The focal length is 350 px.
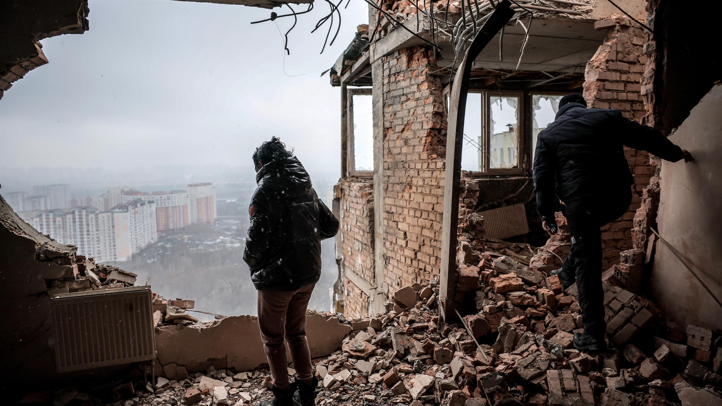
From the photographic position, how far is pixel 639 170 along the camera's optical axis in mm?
4094

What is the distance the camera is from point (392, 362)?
9.21 ft

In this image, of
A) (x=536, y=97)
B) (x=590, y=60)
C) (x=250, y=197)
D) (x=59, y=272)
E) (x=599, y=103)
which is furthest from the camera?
(x=536, y=97)

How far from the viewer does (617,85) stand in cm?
406

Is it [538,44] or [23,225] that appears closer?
[23,225]

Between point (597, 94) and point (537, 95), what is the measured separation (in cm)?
474

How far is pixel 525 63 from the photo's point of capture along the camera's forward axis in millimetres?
6434

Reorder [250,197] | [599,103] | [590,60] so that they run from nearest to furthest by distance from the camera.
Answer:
1. [250,197]
2. [599,103]
3. [590,60]

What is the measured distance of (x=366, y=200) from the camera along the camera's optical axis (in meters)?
6.30

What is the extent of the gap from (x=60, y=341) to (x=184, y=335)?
0.81 metres

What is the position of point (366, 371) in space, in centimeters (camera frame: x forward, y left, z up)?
(274, -5, -132)

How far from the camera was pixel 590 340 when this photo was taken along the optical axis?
2.35 metres

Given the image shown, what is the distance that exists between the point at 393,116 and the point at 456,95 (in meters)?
2.54

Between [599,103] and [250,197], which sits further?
[599,103]

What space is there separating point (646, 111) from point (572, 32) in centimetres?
211

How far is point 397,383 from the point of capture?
250 cm

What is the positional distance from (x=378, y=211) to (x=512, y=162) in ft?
13.8

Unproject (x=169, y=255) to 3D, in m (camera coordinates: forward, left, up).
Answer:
(16.44, 8.97, -2.45)

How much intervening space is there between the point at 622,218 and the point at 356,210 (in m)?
4.13

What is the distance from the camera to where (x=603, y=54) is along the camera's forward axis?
4.03 metres

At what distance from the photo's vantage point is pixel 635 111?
4.13 meters

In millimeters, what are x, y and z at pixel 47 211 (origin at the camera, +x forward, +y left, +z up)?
(7367, 6585, -176)

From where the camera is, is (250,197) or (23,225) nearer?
(250,197)
